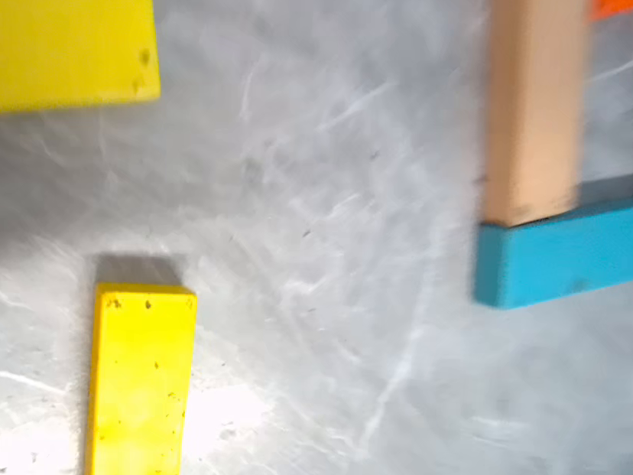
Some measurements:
Going by depth from the camera, is the point at [404, 310] the nearer one relative to the point at [26, 448]? Answer yes or no.
no

So how far away from us is the loose yellow plank at [137, 428] in this picture, in millimeters?
About 145 millimetres.

the depth at the point at [115, 119], in millimeters?
143 millimetres, roughly.

Which is further into the scene, the point at [236, 139] or the point at [297, 444]?
I think the point at [297, 444].

